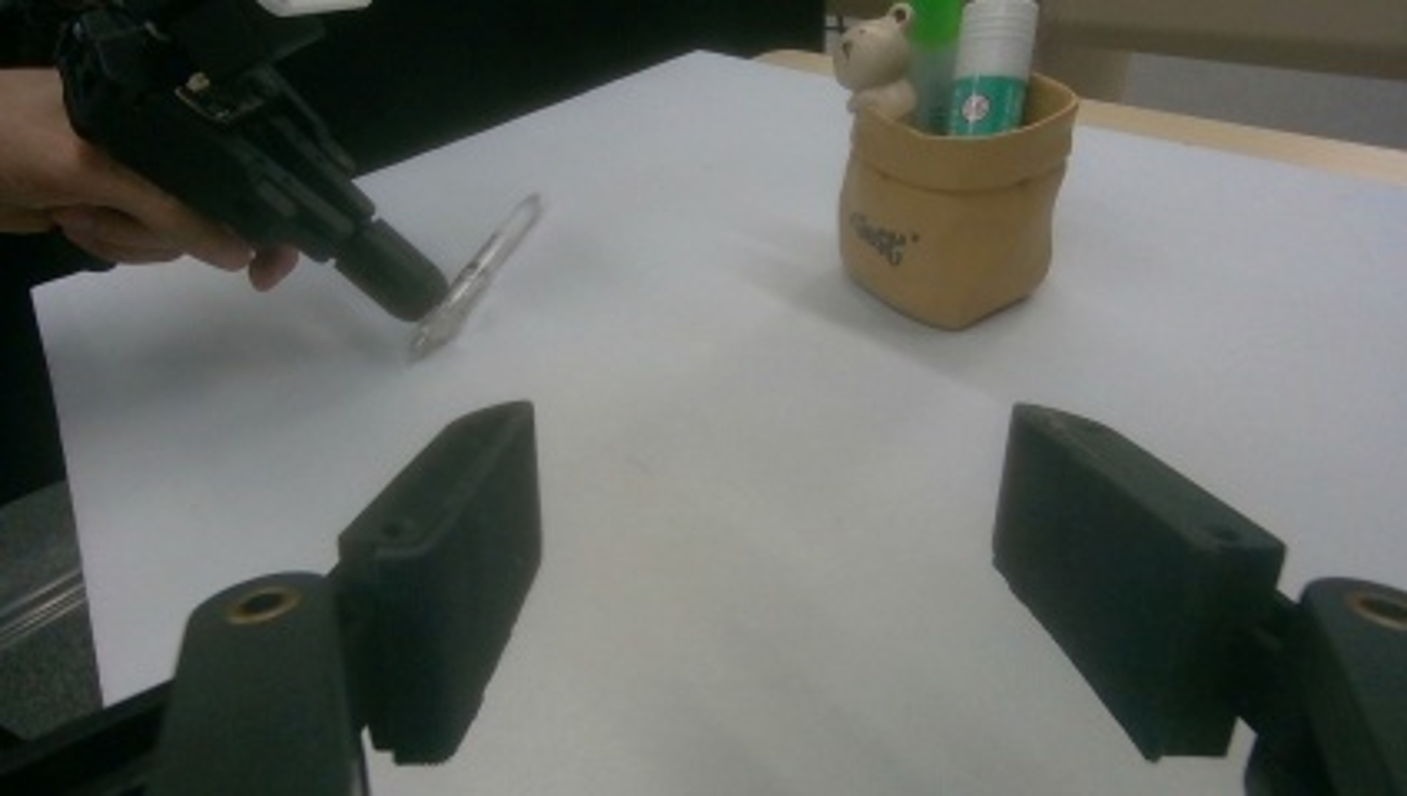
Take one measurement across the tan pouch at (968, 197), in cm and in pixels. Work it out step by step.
Real size ≈ 7.4 cm
Endpoints: (847, 175), (1050, 212)
Size in the image = sqrt((1050 - 847)^2 + (212 - 175)^2) = 206 px
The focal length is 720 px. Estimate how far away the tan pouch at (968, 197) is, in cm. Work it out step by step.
Distance from the camera = focal length * real size / size in the image = 720 * 7.4 / 206 = 25.9 cm
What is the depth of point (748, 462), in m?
0.241
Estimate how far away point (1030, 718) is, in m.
0.168
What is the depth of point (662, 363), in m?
0.287
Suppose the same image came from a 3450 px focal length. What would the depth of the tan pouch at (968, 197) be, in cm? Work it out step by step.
Distance from the camera = focal length * real size / size in the image = 3450 * 7.4 / 206 = 123.9 cm
